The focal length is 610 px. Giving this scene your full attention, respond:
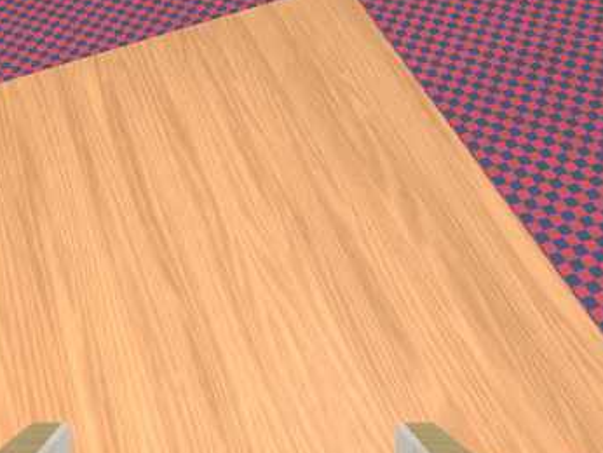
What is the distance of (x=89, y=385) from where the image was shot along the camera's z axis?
0.409m

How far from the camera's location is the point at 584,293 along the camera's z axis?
4.060 ft

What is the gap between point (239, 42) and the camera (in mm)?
593

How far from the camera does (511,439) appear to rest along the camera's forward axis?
0.404m

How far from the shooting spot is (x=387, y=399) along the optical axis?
1.358 feet

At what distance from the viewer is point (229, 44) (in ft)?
1.942

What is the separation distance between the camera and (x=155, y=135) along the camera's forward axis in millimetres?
530
